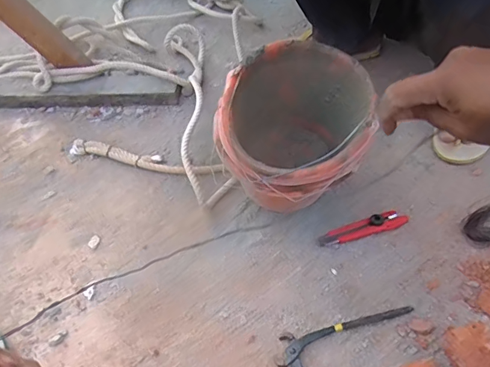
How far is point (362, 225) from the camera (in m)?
0.770
